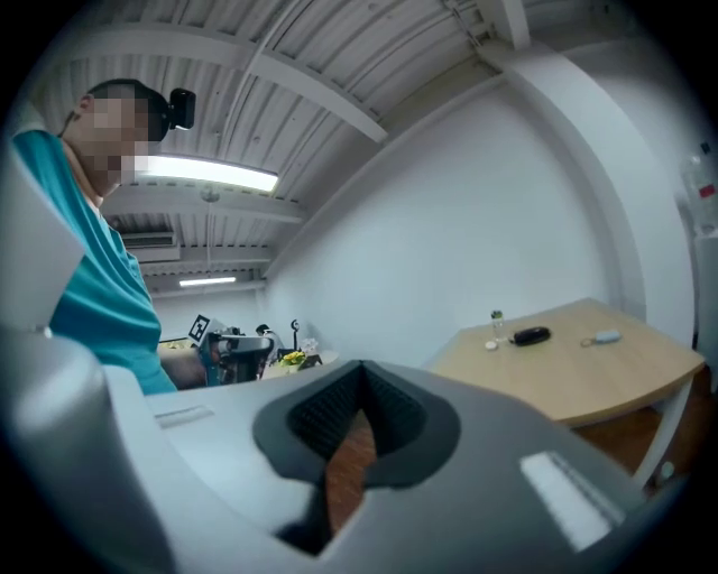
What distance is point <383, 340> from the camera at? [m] approx. 1.615 m
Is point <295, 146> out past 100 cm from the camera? yes
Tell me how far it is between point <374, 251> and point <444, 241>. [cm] approx. 65.3 cm
